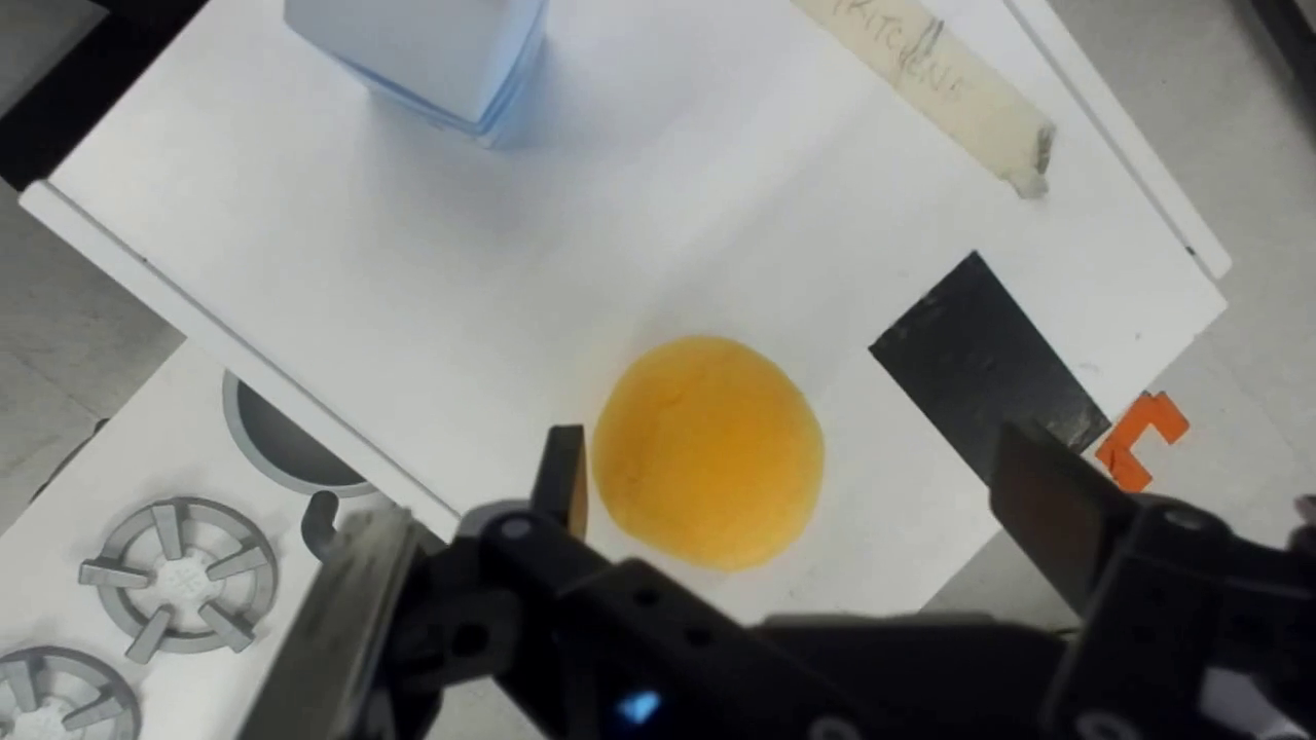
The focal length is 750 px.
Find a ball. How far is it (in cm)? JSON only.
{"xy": [709, 452], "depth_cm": 19.9}
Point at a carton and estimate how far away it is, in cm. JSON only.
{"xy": [432, 50], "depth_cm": 14.0}
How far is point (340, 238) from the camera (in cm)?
22.4
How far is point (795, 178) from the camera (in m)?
0.246
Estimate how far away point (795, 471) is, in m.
0.205
